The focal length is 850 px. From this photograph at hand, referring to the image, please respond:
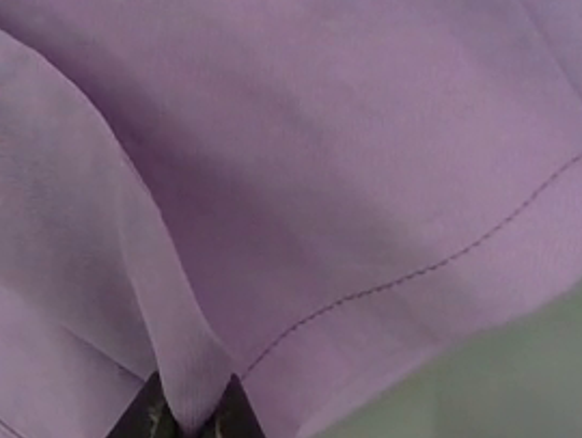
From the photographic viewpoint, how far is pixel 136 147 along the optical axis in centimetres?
17.1

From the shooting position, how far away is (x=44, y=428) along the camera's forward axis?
0.629 feet

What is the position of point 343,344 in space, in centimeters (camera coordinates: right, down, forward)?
(1.2, 2.8, 18.9)

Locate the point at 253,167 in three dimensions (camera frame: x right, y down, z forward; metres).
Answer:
(-0.008, -0.010, 0.172)

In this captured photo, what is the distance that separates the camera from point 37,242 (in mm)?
171

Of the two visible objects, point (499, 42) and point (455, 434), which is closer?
point (499, 42)

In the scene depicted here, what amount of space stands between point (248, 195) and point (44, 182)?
0.136 ft

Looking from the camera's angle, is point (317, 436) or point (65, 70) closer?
point (65, 70)

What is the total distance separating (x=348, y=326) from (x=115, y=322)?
0.168ft

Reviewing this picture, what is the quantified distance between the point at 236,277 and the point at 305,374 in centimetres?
2.8

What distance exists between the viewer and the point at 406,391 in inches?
7.78

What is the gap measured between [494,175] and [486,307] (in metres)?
0.029

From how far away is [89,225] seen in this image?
168 mm

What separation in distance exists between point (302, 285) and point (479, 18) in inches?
2.56

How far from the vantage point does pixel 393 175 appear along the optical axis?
0.172 m

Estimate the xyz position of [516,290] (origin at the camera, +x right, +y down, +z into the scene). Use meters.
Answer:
(0.047, 0.015, 0.180)

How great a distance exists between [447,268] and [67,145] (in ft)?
0.265

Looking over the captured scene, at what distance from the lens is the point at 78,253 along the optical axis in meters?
0.171

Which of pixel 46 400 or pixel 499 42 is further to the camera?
pixel 46 400

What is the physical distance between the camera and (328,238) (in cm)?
18.0

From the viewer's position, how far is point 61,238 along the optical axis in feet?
0.558
